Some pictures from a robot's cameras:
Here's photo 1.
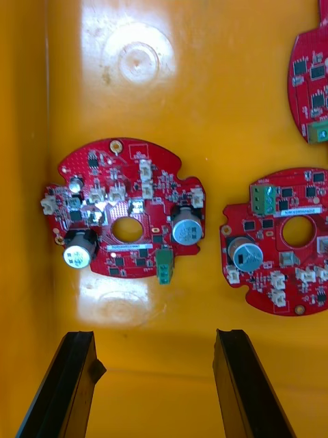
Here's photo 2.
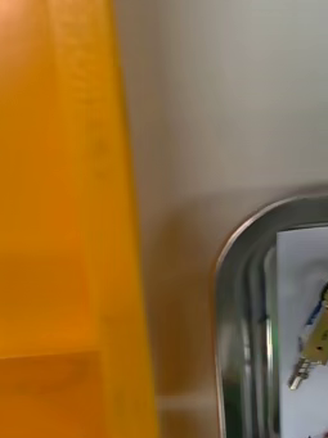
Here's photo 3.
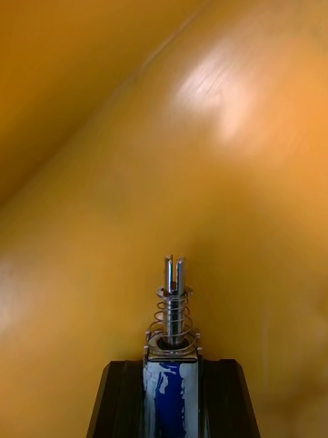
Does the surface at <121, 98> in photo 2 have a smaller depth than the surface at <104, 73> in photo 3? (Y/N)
N
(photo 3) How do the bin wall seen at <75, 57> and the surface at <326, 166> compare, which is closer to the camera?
The bin wall seen at <75, 57>
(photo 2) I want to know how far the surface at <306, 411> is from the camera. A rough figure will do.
254 mm
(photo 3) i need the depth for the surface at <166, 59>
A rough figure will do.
92 mm
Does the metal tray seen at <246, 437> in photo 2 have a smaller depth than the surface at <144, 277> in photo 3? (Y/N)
N
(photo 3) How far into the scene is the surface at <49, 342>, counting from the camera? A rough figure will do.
111 mm
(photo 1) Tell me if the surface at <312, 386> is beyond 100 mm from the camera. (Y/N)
Y
